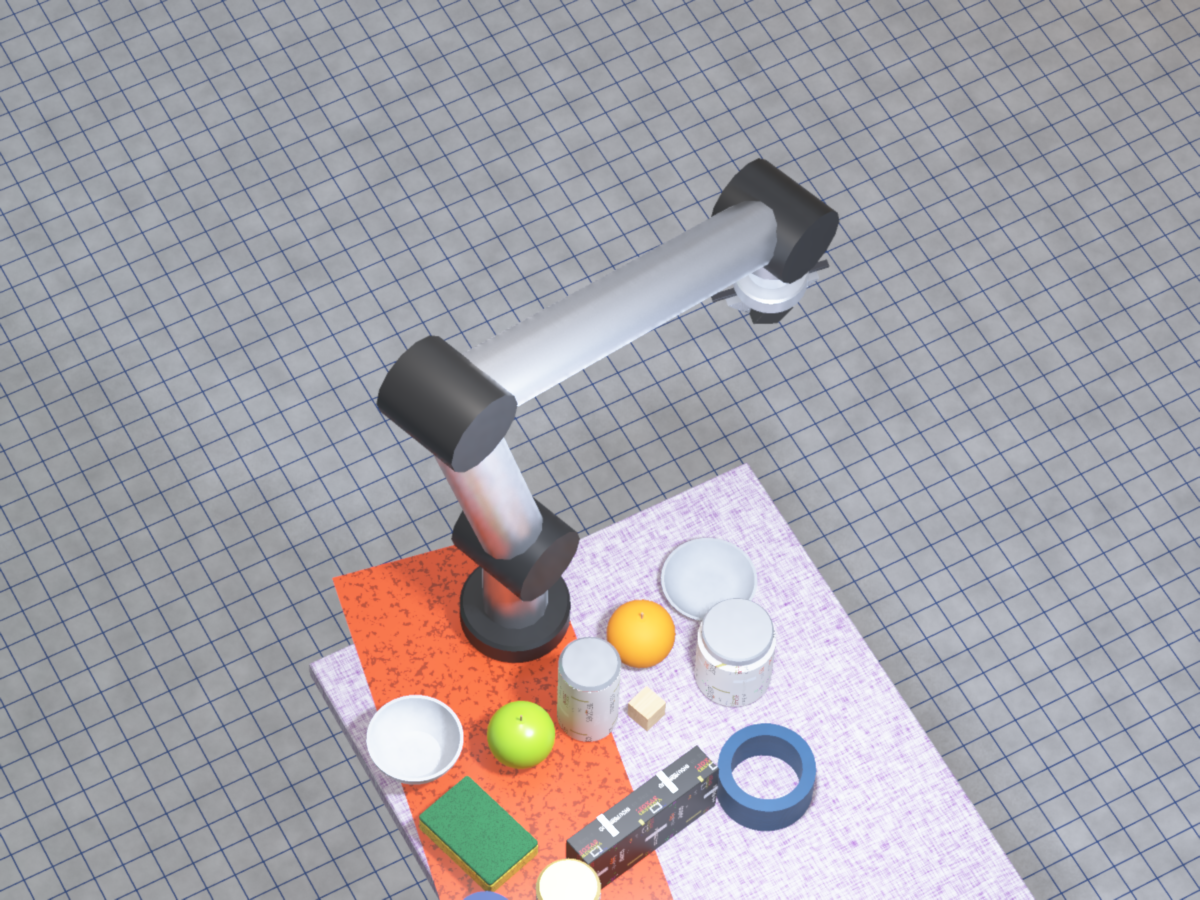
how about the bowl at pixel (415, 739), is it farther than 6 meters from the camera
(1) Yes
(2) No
2
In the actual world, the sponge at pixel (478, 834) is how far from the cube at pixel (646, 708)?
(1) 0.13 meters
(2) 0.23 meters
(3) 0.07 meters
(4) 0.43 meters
2
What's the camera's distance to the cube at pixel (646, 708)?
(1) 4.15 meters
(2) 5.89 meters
1
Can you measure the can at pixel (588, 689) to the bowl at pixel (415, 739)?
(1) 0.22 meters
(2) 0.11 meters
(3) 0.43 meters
1
